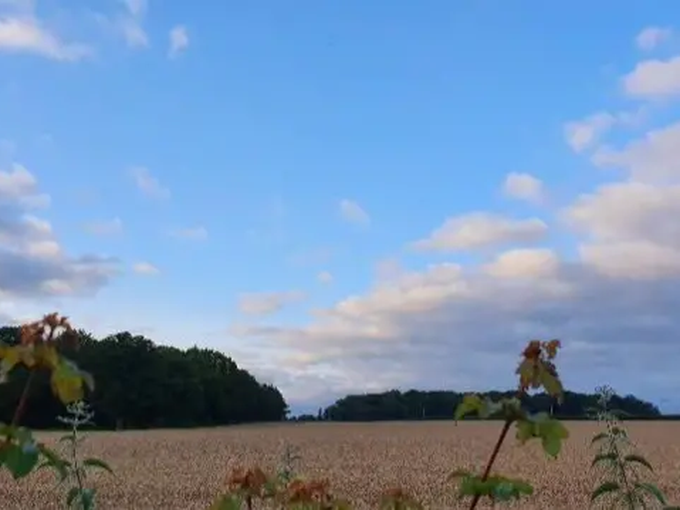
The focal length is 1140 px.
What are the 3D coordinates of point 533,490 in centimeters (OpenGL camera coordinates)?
(38, -47, -226)

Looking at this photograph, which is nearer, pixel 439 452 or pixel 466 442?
pixel 439 452

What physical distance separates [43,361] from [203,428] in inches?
2880

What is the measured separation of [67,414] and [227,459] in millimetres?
31384

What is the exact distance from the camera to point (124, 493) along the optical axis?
2201cm

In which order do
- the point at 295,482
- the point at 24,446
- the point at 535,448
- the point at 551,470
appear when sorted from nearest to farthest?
the point at 24,446 → the point at 295,482 → the point at 551,470 → the point at 535,448

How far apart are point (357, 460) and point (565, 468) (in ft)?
22.9

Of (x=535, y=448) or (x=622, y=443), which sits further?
(x=535, y=448)

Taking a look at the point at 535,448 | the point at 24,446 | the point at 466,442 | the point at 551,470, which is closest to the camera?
the point at 24,446

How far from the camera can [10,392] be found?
4.14 meters

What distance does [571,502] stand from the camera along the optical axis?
19869 mm

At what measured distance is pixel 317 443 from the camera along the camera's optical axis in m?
43.7

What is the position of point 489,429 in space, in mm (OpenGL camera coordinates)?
(6850, -8028, -52340)

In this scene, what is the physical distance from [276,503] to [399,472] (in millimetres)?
25540

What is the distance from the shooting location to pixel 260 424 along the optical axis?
7797 cm

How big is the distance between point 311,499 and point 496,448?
61cm

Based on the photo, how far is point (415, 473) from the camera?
27.3m

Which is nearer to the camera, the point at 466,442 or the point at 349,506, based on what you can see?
the point at 349,506

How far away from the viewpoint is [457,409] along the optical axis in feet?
6.87

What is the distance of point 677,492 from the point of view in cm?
2148

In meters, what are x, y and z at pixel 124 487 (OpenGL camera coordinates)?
(-4.43, -4.78, -23.24)

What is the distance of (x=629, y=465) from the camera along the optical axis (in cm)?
311

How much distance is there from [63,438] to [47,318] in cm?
78
